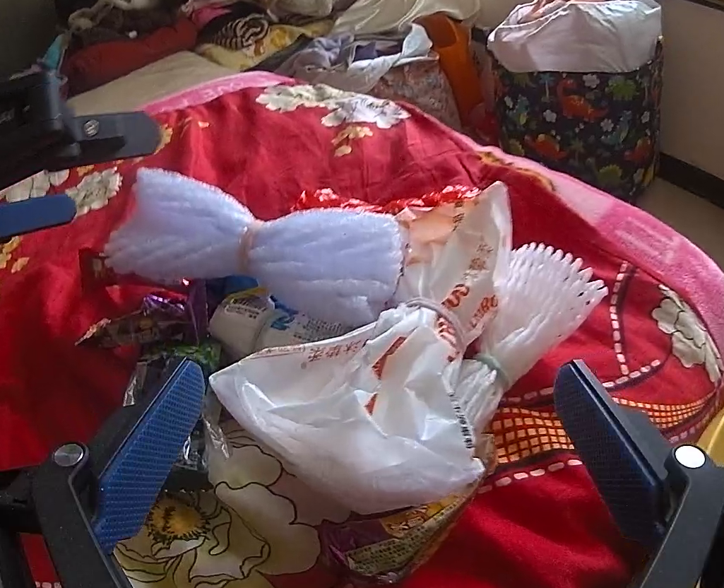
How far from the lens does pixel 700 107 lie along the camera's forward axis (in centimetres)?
94.6

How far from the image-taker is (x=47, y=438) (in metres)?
0.191

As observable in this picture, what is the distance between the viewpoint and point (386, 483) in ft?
0.367

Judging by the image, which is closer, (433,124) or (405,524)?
(405,524)

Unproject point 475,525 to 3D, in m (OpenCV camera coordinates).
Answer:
(0.044, 0.095, 0.154)

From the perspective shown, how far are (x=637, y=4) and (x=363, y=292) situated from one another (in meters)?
1.222

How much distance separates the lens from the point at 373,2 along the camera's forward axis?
1.397 meters

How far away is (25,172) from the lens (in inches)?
4.54

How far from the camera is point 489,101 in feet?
4.974

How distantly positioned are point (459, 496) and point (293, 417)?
0.069 meters

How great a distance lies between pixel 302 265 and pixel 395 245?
4.0 cm

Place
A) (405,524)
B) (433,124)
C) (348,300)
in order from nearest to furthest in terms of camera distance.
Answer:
(405,524)
(348,300)
(433,124)

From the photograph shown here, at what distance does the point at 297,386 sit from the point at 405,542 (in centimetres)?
6.7

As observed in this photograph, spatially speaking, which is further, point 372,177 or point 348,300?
point 372,177

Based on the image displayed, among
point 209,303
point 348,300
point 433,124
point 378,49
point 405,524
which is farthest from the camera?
point 378,49

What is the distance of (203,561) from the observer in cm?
13.8

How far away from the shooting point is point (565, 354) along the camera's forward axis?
0.221 m

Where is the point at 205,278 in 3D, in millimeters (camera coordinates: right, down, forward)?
(-76, -7, 203)

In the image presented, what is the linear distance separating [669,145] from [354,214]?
143.7 cm

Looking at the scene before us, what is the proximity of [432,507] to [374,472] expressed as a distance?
0.045m

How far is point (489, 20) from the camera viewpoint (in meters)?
1.402

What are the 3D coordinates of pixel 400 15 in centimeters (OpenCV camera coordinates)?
(13.9, -103.9, 138.2)

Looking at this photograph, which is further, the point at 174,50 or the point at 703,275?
the point at 174,50
